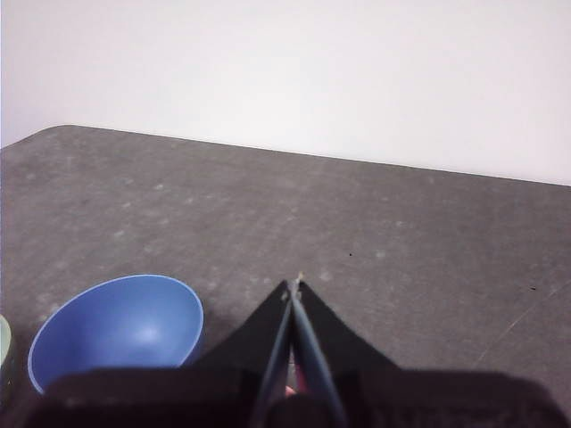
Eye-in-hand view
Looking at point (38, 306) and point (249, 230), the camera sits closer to point (38, 306).
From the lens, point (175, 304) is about 42.5 cm away.
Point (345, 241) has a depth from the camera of 58.6 cm.
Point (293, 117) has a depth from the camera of 80.1 cm.
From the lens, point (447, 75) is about 67.3 cm away.
